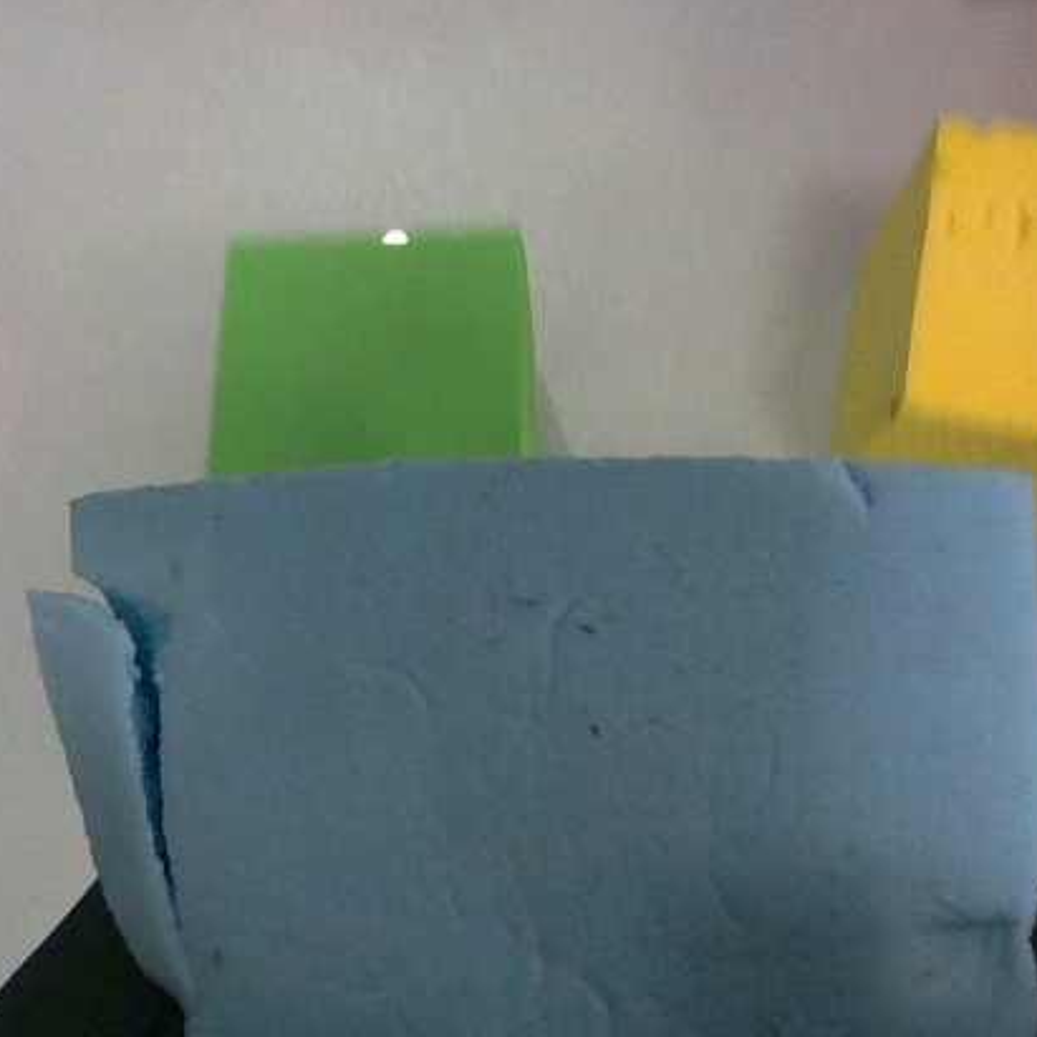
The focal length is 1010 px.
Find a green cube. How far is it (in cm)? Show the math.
Location: (374, 357)
Edges: (218, 359), (532, 337)
Size in pixels = sqrt((532 - 218)**2 + (359 - 337)**2) = 315 px
Real size ~ 6.2 cm
Depth = focal length * real size / size in pixels = 1010 * 6.2 / 315 = 19.9 cm
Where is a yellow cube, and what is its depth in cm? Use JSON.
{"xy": [1030, 329], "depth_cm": 17.7}
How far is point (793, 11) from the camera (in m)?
0.28
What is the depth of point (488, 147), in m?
0.28
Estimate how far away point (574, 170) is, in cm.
27.6
